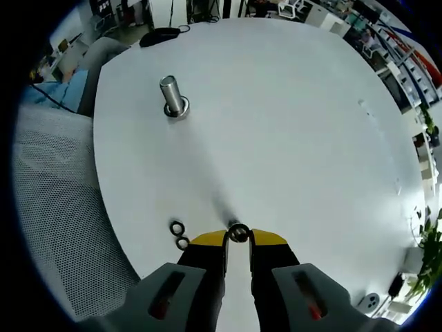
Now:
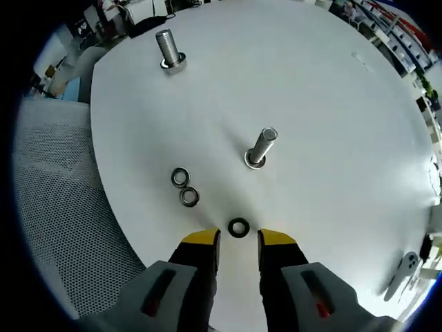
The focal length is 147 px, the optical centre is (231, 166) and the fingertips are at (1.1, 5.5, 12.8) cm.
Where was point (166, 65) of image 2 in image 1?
[169, 111]
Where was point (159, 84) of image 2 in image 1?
[162, 129]
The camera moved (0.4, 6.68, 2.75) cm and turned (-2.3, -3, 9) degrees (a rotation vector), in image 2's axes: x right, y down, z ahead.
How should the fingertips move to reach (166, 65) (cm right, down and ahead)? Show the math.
Same point in image 1: (169, 111)
Lens distortion: too large to triangulate
Depth ≈ 14.3 cm
Right of the camera ≈ -8.5 cm
Down from the camera ≈ -13.2 cm
From the fingertips = (right, down, depth) - fingertips = (-8.5, -13.2, 14.3) - (1.1, 5.5, 12.8) = (-9.6, -18.7, 1.5) cm
Between the fingers? no
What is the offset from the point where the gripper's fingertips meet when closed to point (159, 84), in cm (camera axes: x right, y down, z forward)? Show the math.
Same point in image 1: (162, 129)
Lens distortion: too large to triangulate
Depth ≈ 15.6 cm
Right of the camera ≈ -9.5 cm
Down from the camera ≈ -10.9 cm
From the fingertips = (right, down, depth) - fingertips = (-9.5, -10.9, 15.6) - (1.1, 5.5, 12.8) = (-10.6, -16.4, 2.8) cm
Between the fingers? no
